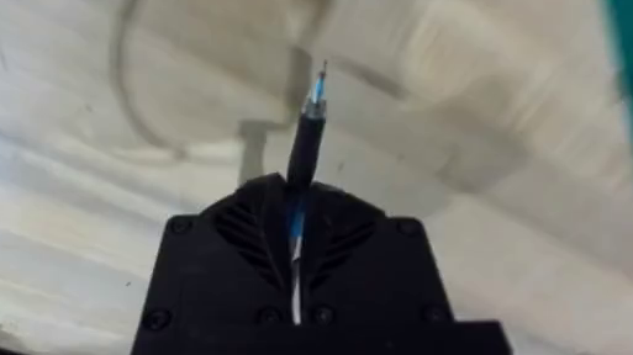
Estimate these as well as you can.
the surface at (128, 296) depth (from camera) (centimeters): 29.7
deeper of the surface at (590, 101) and the surface at (489, 244): surface at (489, 244)
the surface at (141, 175) range from camera (centimeters): 25.5
greater camera distance (the surface at (119, 337), the surface at (268, 19)): surface at (119, 337)
